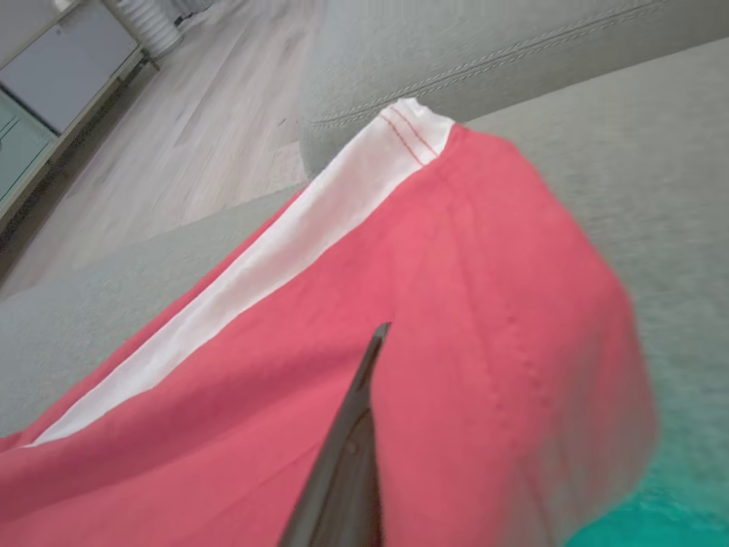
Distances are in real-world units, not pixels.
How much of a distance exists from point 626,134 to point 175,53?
3.130 m

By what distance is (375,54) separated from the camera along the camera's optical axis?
35.3 centimetres

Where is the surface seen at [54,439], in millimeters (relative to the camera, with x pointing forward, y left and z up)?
(149, 122, -65)

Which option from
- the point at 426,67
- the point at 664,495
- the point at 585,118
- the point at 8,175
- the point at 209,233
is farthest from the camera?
the point at 8,175

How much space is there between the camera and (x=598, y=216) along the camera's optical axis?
118mm

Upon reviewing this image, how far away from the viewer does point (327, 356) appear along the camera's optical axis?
11.9 centimetres

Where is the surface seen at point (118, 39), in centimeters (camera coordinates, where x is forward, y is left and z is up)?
(226.4, 137.8, 131.2)

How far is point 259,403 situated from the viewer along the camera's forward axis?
0.124m

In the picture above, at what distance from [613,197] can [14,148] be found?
229.1 cm

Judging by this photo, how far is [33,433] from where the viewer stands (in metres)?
0.175

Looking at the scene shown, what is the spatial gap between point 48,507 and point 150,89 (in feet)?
8.820

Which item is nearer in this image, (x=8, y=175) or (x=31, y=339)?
(x=31, y=339)

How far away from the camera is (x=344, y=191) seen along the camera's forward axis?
0.140m

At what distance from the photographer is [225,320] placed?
0.477 ft

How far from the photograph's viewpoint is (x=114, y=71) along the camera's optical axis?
2.202 m

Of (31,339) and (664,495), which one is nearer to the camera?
(664,495)

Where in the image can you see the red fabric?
(479,303)

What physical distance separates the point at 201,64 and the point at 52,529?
240.6cm
